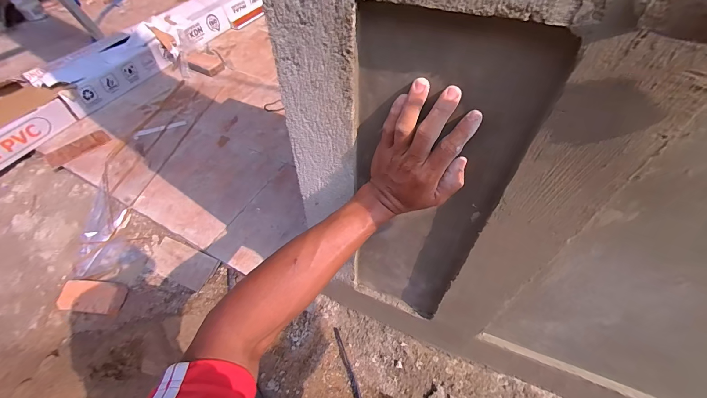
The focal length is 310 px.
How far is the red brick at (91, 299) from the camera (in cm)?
84.3
